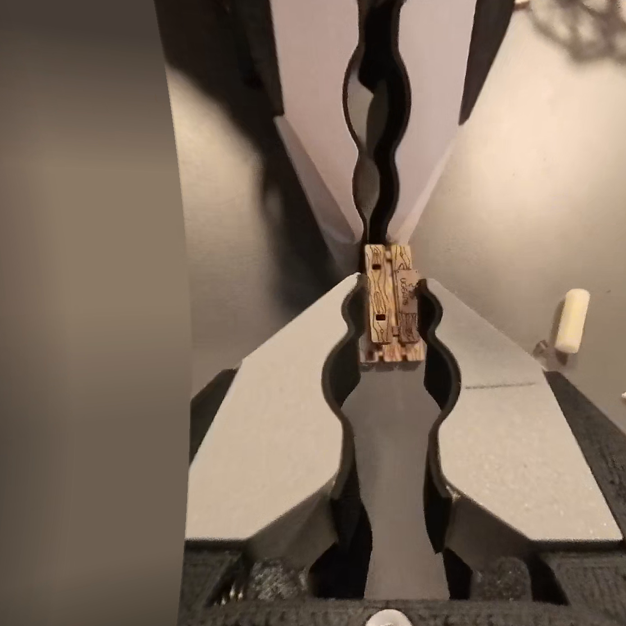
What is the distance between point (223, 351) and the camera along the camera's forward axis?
0.17 m

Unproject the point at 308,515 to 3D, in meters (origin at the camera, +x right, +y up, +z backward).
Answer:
(0.000, -0.031, -0.068)

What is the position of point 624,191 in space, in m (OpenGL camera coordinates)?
(0.160, 0.062, -0.208)

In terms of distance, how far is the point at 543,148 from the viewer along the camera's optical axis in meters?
0.21

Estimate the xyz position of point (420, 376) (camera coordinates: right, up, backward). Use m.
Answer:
(0.043, -0.025, -0.169)

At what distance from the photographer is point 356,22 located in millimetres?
134

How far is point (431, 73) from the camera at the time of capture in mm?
140

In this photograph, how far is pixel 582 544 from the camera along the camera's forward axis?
0.06 metres

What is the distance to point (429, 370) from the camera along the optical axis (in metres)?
0.11

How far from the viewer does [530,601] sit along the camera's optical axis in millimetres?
53

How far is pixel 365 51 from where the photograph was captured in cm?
16.3

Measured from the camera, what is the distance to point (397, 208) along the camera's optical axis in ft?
0.50
